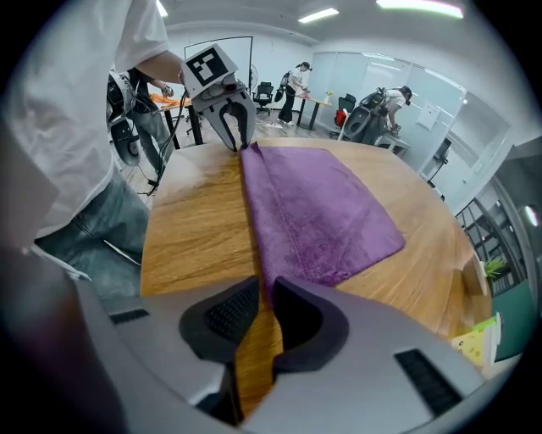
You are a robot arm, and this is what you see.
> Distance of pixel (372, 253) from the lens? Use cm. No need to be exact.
14 centimeters or so.
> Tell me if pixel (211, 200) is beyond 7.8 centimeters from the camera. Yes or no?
Yes.
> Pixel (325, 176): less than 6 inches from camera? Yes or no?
No.
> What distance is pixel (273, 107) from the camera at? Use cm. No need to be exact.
Depth: 356 centimeters.
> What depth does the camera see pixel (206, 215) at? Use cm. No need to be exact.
Approximately 15 centimeters.
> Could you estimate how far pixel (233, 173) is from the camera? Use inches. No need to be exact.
It's 8 inches away.
